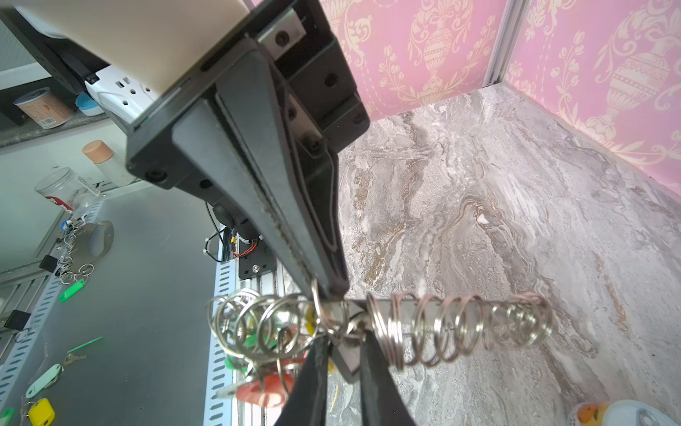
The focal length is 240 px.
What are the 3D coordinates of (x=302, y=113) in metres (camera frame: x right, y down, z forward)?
(-0.017, -0.038, 0.105)

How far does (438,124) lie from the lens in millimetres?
637

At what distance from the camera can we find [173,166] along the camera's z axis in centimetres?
10.4

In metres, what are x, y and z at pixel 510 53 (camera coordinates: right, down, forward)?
(0.489, -0.418, 0.698)

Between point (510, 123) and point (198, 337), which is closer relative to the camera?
point (198, 337)

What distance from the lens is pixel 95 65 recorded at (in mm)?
312

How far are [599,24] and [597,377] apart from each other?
0.61 meters

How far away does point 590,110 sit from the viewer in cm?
54.2

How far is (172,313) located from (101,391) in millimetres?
126

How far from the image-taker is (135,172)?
0.10 m

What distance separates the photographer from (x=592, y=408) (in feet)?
0.85

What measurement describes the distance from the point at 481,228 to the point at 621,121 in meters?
0.38

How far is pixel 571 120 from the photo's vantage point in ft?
1.92

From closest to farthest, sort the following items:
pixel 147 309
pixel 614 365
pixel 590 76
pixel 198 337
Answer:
1. pixel 614 365
2. pixel 198 337
3. pixel 147 309
4. pixel 590 76

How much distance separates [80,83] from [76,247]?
1.419ft

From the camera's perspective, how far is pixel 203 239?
520 mm

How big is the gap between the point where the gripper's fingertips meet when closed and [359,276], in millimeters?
335

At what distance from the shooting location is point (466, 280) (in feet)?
1.29

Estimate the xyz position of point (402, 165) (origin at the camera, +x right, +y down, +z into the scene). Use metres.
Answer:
(0.141, -0.091, 0.566)

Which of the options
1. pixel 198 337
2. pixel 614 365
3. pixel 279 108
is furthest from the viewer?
pixel 198 337

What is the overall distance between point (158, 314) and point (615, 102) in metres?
0.98

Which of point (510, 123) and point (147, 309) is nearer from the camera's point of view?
point (147, 309)

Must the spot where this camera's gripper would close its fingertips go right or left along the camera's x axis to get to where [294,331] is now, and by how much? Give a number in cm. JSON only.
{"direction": "left", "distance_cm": 1.9}

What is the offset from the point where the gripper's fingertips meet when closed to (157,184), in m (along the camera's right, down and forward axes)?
(-0.082, -0.060, 0.013)

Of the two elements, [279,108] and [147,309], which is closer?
[279,108]

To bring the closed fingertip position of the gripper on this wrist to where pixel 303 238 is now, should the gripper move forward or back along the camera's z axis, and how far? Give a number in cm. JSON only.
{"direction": "back", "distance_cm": 1.8}

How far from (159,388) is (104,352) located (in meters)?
0.13
